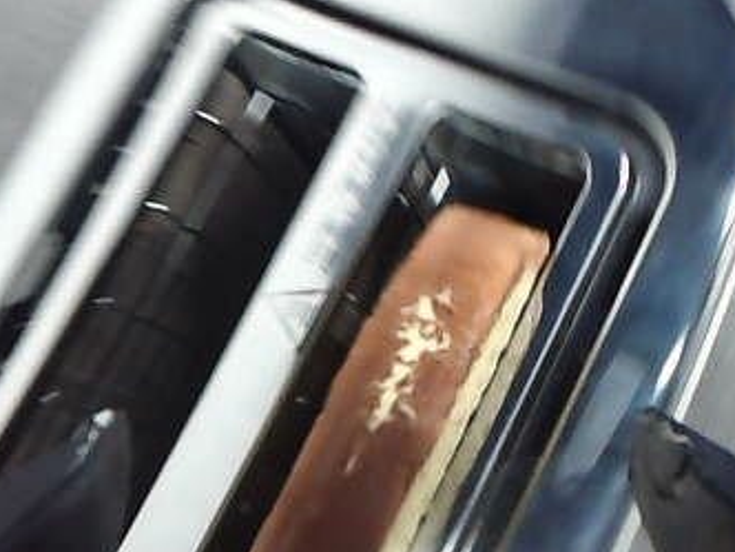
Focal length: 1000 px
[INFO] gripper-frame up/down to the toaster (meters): up by 0.04
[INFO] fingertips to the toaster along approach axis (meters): 0.12
